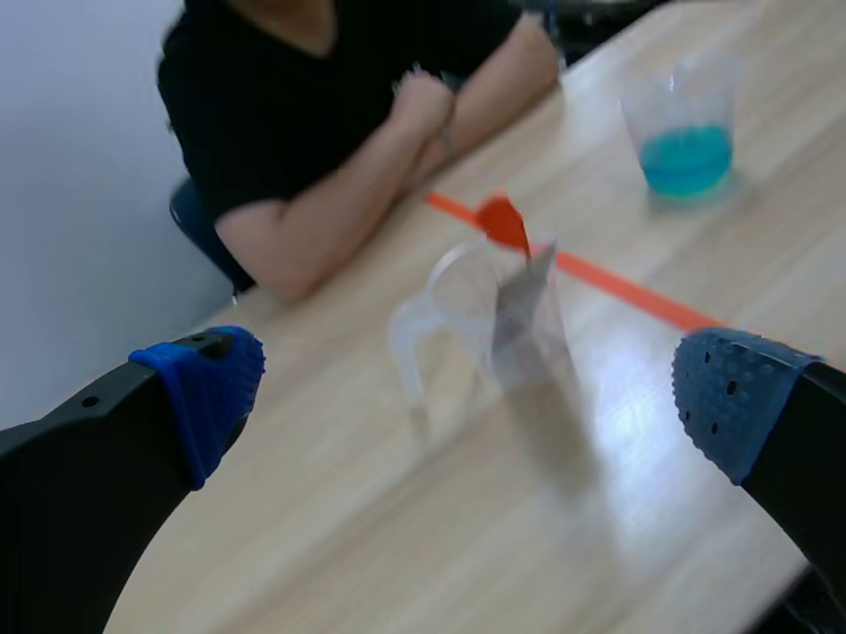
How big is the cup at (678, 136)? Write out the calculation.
Actual size ~ 12.7 cm
Endpoints: (678, 65), (678, 196)
Size in pixels = 196 - 65 = 131 px
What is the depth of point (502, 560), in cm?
31.3
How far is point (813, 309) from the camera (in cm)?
34.5
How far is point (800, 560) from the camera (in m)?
0.26
